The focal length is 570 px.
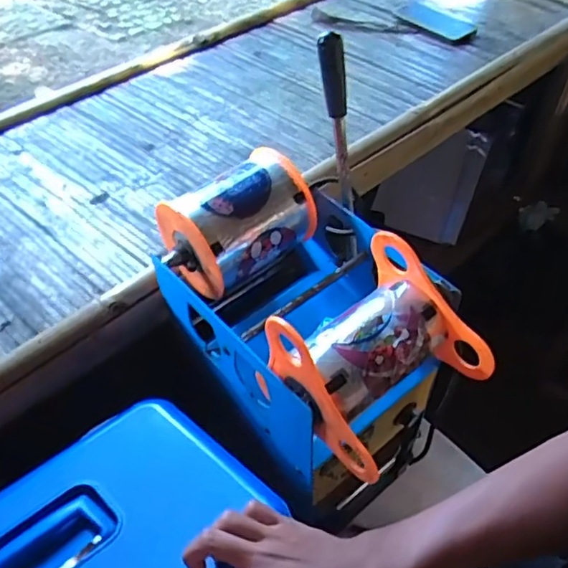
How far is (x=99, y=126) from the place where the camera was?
95.0cm

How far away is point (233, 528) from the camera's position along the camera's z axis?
43.7 cm

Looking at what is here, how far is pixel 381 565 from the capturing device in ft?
1.387

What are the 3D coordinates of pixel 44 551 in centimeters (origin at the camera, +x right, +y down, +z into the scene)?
(-21.5, 24.1, 50.1)

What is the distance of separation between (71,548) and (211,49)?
35.94 inches

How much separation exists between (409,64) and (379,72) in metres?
0.075

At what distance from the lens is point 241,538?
43.2cm

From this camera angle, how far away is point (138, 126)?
3.077 feet

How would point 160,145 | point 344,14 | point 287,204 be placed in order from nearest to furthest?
1. point 287,204
2. point 160,145
3. point 344,14

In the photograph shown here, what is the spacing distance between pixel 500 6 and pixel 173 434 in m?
1.144

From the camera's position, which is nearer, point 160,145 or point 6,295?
point 6,295

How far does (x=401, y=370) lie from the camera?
50.8 cm

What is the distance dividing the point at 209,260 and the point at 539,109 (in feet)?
4.049

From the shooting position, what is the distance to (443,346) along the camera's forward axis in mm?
549

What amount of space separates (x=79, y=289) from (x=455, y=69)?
2.564 ft

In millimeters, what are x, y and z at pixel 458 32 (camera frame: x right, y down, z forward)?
(347, -494, 1172)

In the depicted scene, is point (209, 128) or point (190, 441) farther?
point (209, 128)

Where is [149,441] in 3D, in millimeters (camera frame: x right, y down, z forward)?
(-139, 163, 582)

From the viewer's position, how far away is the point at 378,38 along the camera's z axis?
114.9 cm

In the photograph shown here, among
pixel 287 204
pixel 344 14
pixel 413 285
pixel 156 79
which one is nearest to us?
pixel 413 285

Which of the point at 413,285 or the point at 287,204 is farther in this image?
the point at 287,204

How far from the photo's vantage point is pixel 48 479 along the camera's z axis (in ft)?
1.829

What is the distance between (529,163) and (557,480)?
4.495 feet
